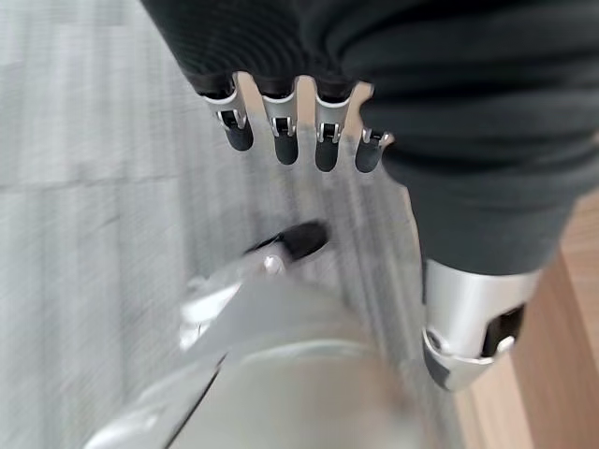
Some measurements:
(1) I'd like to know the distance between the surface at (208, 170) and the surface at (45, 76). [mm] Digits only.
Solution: 356
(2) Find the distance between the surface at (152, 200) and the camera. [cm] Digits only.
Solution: 57.7
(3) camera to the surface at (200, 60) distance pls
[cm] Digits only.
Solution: 8.3
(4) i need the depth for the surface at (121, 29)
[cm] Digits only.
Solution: 63.4
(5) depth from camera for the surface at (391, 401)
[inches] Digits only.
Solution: 6.6
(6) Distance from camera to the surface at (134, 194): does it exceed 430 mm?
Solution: yes
